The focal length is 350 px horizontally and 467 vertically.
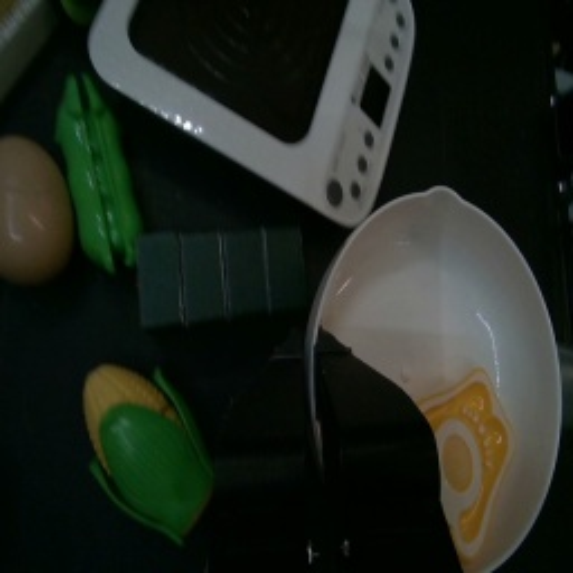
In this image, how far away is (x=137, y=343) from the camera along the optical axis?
0.655ft

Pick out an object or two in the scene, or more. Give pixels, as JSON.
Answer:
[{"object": "pea pod", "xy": [95, 168]}, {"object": "egg", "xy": [27, 207]}, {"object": "pan", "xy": [437, 336]}]
